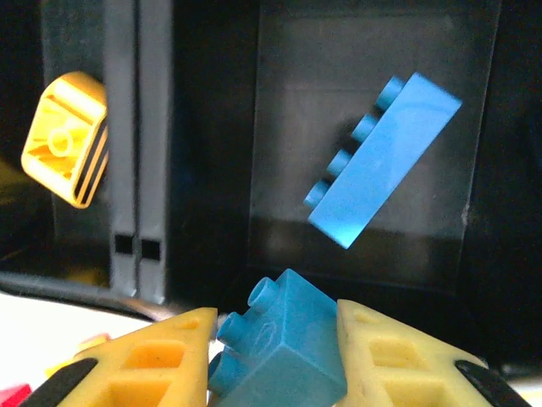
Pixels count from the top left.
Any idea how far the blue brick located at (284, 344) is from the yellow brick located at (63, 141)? About 15.3 cm.
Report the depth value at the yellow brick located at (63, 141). About 16.2 cm.
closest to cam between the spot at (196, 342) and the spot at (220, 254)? The spot at (196, 342).
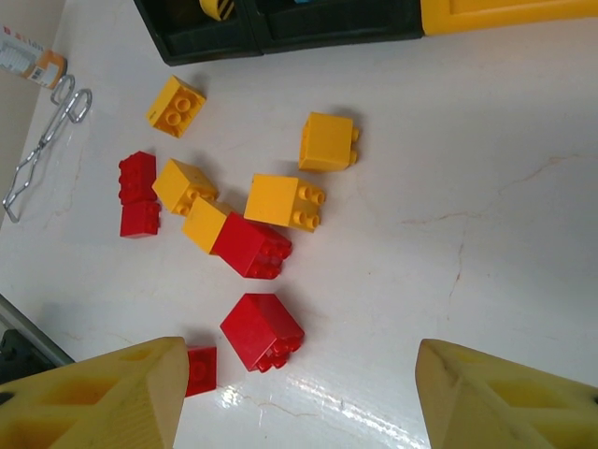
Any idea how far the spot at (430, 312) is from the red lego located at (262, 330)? About 10.0 cm.
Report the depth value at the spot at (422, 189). About 21.8 cm.
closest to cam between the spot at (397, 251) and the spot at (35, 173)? The spot at (397, 251).
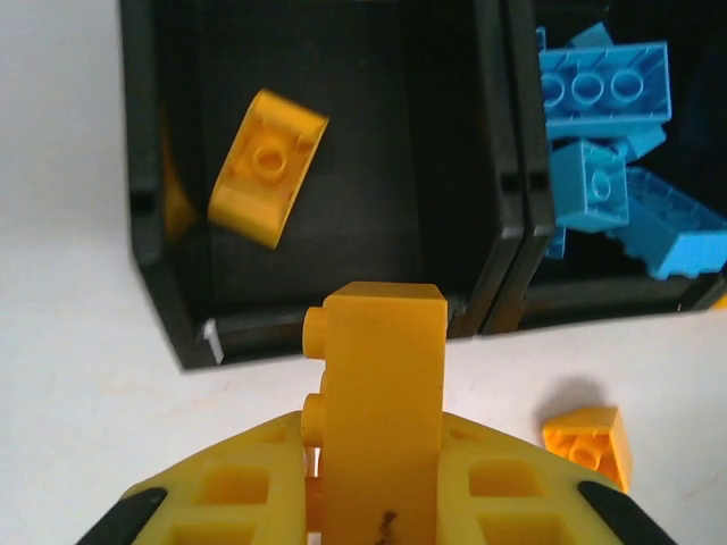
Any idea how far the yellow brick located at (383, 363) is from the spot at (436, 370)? About 0.9 cm.
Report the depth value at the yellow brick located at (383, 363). About 7.1 cm.
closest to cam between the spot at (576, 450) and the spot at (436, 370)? The spot at (436, 370).
